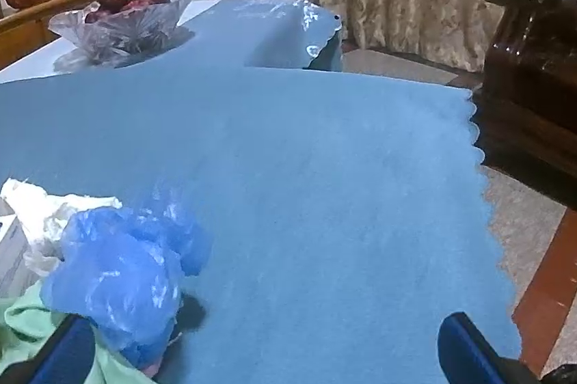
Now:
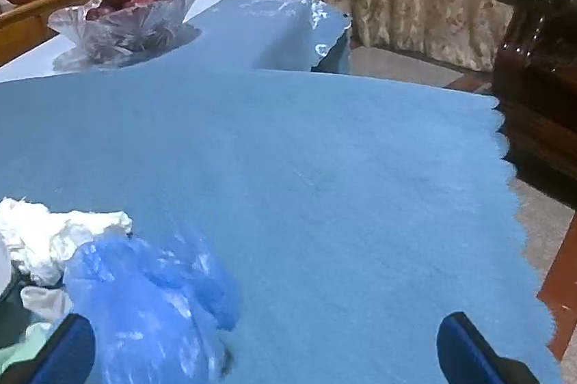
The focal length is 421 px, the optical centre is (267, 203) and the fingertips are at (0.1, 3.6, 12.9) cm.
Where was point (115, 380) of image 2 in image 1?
[96, 307]
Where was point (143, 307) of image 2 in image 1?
[124, 255]
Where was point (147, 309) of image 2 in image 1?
[127, 256]
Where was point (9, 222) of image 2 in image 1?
[11, 201]
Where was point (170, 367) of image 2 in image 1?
[143, 299]
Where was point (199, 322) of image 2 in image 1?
[169, 265]
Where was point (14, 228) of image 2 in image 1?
[15, 208]
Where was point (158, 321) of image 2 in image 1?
[136, 265]
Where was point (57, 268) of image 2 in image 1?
[50, 245]
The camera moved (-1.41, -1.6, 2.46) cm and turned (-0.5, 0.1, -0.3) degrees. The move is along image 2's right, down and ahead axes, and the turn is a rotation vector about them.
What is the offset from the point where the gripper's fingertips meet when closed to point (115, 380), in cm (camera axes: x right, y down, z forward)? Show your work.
Same point in image 1: (96, 307)
Lens distortion: too large to triangulate
Estimated depth: about 13.1 cm
Right of the camera: about -5.3 cm
Down from the camera: about 6.2 cm
From the fingertips = (right, down, depth) - fingertips = (-5.3, 6.2, 13.1) - (0.1, 3.6, 12.9) = (-5.4, 2.6, 0.2) cm
Between the fingers? no
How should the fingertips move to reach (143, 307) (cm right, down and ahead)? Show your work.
Same point in image 1: (124, 255)
Lens distortion: small
Corrected for the turn = (124, 255) rotated by (0.5, -0.1, 0.3) degrees = (123, 251)
Parallax in y = 251 - 307 = -56 px
Pixels from centre = 251 - 203 = 48 px
Depth = (focal length * move down - pixels from centre * move ahead) / parallax = (421 * (-1.6) - 48 * 2.46) / (-56) = (-673.6 - 118.08) / (-56) = -791.68 / (-56) = 14.1 cm
Right of the camera: about -4.4 cm
Down from the camera: about 3.7 cm
From the fingertips = (right, down, depth) - fingertips = (-4.4, 3.7, 14.1) - (0.1, 3.6, 12.9) = (-4.5, 0.1, 1.2) cm
Between the fingers? maybe
